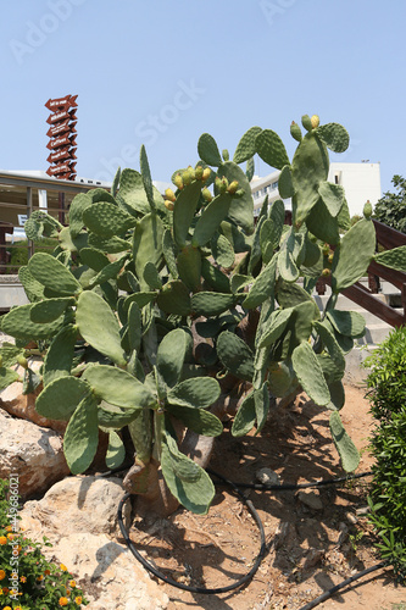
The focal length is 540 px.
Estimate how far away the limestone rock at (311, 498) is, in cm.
307.6
